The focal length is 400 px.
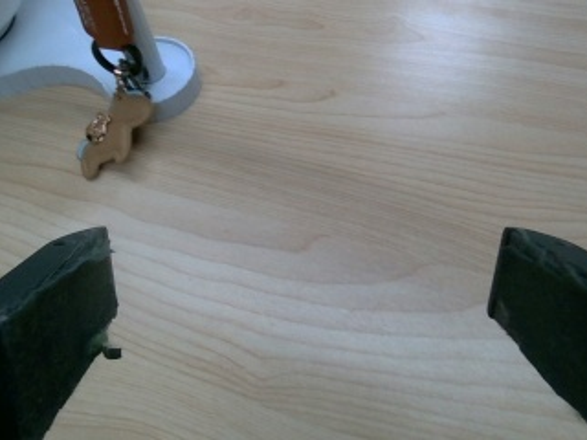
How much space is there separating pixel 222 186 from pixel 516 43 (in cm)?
21.1

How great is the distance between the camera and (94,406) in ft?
0.551

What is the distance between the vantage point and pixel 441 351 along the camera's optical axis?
17.9cm

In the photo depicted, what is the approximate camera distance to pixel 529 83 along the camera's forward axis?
0.817 ft

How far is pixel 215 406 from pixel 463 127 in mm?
197

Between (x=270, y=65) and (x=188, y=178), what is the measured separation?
0.097 meters

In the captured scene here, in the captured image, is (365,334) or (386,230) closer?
(365,334)

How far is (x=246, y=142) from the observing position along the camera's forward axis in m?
0.230

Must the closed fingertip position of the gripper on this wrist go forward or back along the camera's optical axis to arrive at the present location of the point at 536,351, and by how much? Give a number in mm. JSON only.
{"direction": "back", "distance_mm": 32}

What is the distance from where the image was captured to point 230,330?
18.3 centimetres

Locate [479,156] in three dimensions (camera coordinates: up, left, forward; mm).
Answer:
(35, -102, 225)

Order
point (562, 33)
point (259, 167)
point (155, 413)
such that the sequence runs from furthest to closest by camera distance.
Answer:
point (562, 33) → point (259, 167) → point (155, 413)

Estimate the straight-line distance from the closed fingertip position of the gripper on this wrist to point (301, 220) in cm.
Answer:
9.5

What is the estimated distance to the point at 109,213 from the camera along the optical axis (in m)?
0.210

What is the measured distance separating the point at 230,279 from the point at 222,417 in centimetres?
6.1

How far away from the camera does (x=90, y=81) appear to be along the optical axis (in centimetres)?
24.5

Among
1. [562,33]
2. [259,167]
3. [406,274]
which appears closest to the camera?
[406,274]

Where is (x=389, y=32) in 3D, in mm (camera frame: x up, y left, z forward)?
(126, -64, 271)

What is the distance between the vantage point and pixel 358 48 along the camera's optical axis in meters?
0.264

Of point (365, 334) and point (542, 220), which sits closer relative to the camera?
point (365, 334)

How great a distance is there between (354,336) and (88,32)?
195 mm

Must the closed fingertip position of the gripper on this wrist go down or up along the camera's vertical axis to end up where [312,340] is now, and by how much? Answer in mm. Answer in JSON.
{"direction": "down", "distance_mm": 48}

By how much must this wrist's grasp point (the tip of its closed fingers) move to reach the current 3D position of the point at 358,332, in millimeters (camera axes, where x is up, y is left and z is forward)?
(-45, -27, 70)

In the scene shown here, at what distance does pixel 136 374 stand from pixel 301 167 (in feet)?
0.435

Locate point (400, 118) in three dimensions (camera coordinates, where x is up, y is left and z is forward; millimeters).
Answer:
(60, -62, 237)

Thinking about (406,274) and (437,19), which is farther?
(437,19)

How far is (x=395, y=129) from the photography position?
0.766ft
